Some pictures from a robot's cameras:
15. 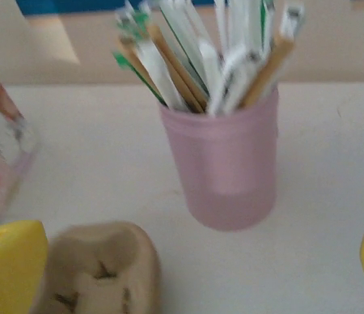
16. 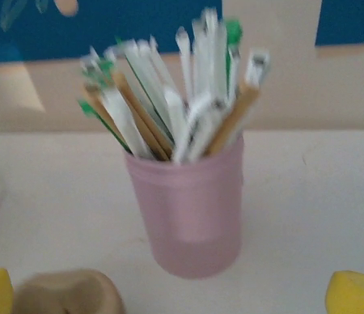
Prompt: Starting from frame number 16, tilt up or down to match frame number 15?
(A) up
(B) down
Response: B

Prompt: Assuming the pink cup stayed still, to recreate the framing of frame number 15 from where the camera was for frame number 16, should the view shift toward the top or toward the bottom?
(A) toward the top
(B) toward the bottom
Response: B

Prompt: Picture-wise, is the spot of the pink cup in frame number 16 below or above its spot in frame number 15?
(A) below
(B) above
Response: A

